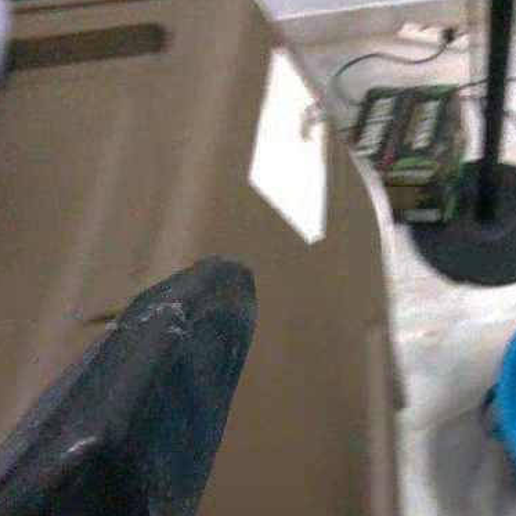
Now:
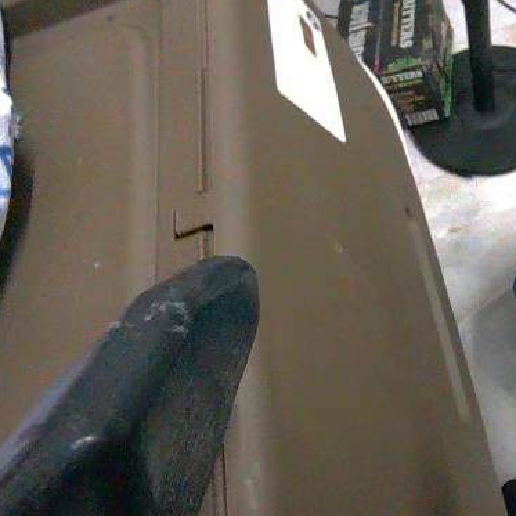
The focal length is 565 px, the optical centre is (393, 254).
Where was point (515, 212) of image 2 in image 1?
[496, 327]
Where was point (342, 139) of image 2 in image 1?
[314, 237]
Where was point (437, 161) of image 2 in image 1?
[430, 260]
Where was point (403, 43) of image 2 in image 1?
[416, 143]
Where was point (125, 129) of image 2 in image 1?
[89, 183]
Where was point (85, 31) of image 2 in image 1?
[83, 78]
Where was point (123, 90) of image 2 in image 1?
[101, 144]
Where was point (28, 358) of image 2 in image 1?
out of view
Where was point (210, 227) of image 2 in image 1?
hidden
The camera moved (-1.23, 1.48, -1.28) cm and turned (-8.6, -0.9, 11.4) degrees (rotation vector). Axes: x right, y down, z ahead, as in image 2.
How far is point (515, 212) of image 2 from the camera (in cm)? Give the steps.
Match in image 1: (496, 327)
Lens distortion: small
Without the rotation = (496, 327) rotated by (8.6, 0.9, -11.4) degrees = (509, 220)
Shift in y = 220 - 212 = 8 px, too small to triangulate
Estimated depth ~ 93.2 cm
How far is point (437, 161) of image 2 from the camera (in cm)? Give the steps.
Match in image 1: (430, 260)
Lens distortion: small
Without the rotation = (430, 260) rotated by (8.6, 0.9, -11.4) degrees = (431, 167)
Shift in x = 431 - 437 = -6 px, too small to triangulate
Estimated depth ~ 98.7 cm
